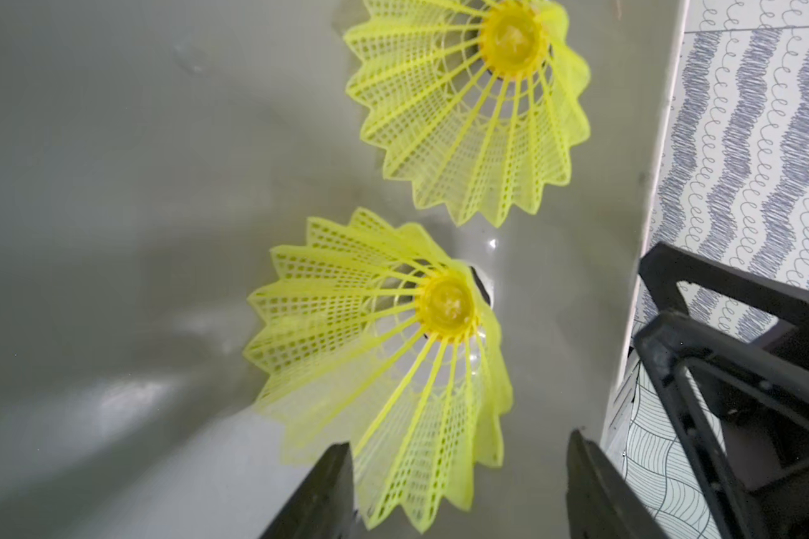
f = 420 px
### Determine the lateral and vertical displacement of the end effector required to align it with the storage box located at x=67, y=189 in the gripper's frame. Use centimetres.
6.6 to the left, 6.2 up

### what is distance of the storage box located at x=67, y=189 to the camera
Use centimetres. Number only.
7.0

